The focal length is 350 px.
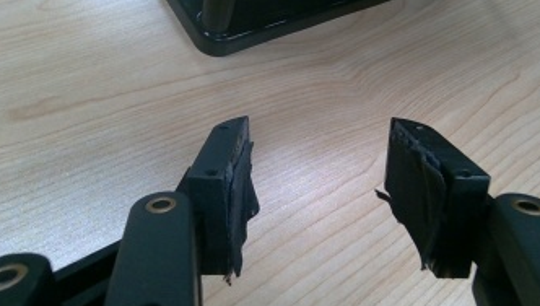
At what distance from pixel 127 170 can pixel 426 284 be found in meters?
0.151

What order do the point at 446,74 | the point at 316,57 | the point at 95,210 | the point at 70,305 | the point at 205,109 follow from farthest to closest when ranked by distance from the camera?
the point at 446,74, the point at 316,57, the point at 205,109, the point at 95,210, the point at 70,305

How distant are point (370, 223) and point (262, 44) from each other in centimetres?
11.7

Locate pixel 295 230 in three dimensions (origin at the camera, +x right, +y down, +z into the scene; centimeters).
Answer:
(1.2, 3.6, 16.6)

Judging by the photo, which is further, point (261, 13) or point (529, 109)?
point (529, 109)

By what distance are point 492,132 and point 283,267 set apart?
0.167 m

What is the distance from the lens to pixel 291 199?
0.172 metres

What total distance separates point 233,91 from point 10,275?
141 mm

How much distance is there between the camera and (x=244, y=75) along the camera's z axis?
194 millimetres

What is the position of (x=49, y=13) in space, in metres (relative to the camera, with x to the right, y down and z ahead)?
(-0.111, -0.070, 0.179)

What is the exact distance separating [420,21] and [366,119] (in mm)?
106

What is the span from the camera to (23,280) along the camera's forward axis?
2.18 inches

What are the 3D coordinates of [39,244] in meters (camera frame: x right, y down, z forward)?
(-0.088, 0.035, 0.139)

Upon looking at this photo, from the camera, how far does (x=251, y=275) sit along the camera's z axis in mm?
153

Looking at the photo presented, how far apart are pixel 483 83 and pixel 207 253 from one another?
242 millimetres

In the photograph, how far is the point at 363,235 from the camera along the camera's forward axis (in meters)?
0.174

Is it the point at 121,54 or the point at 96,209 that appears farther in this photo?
the point at 121,54

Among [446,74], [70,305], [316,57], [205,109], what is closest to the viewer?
[70,305]

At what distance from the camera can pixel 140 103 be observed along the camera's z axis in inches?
6.79

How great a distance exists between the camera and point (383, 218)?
18.0cm

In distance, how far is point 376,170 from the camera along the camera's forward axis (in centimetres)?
19.0

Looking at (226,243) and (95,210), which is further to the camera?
(95,210)

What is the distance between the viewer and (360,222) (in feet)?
0.577
